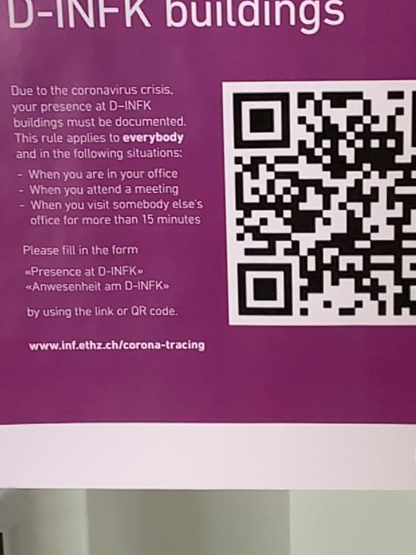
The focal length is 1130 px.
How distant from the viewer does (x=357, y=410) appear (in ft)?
1.47

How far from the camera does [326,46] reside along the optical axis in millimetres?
397

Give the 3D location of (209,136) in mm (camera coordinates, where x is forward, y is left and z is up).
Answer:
(412, -1, 51)

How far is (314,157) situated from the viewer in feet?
1.36

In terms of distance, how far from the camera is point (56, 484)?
0.48 meters

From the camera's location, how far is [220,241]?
43 centimetres

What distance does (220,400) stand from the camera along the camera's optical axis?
1.47ft

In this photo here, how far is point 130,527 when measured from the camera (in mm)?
1000

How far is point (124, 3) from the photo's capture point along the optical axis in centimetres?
40

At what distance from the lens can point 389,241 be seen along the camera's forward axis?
1.38 feet

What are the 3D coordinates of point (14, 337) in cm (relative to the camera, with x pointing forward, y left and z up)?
(45, 7, -2)
